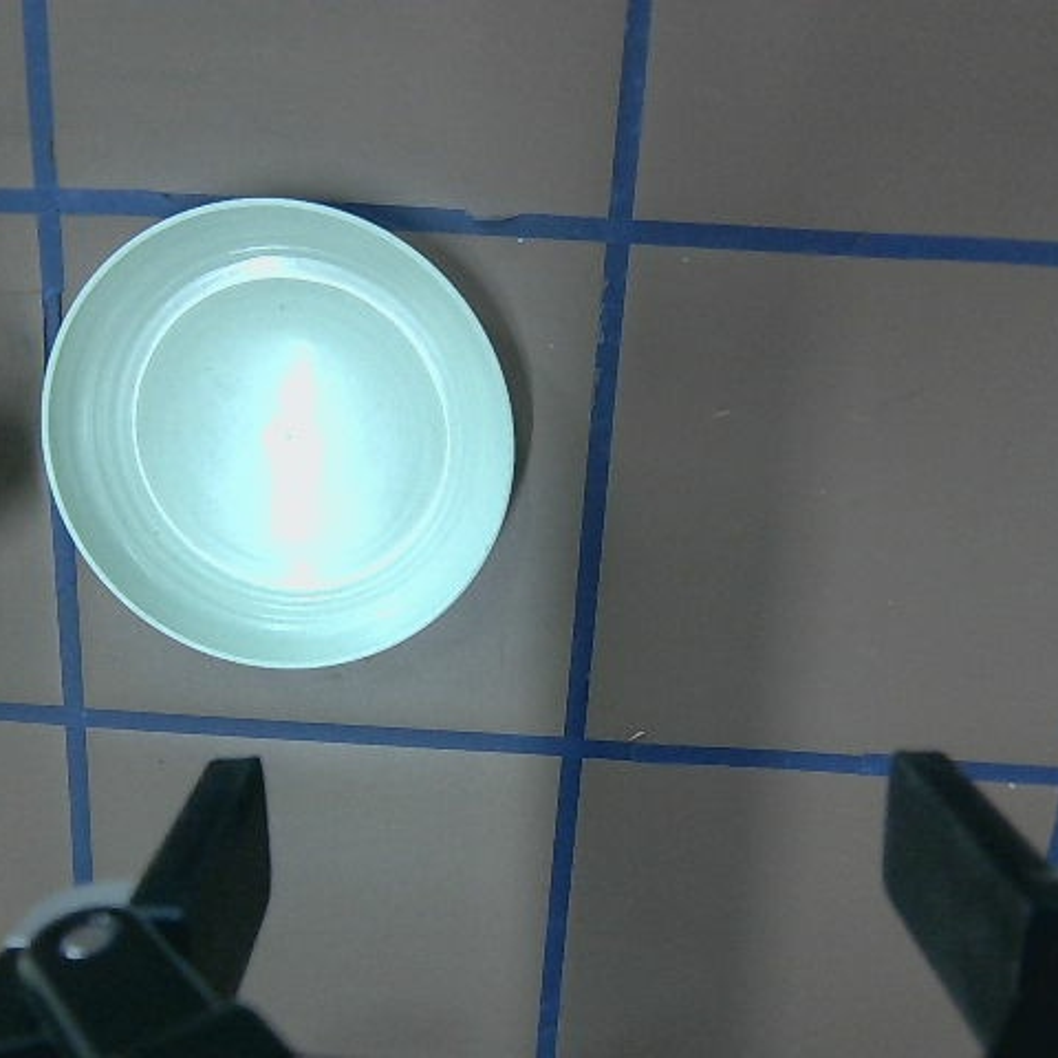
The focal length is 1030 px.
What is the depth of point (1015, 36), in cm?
40.4
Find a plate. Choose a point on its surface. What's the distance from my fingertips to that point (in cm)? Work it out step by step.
Where the fingertips would meet: pixel (574, 776), depth ≈ 15.9 cm
Plate: pixel (278, 413), depth ≈ 44.8 cm
Forward = object depth - fingertip depth = 44.8 - 15.9 = 28.9 cm
Right of the fingertips ≈ -10.8 cm
Down from the fingertips ≈ -8.8 cm
Total distance = √(forward² + right² + down²) = √(28.9² + (-10.8)² + (-8.8)²) = 32.1 cm
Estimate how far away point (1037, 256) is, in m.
0.427
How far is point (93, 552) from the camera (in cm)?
44.5
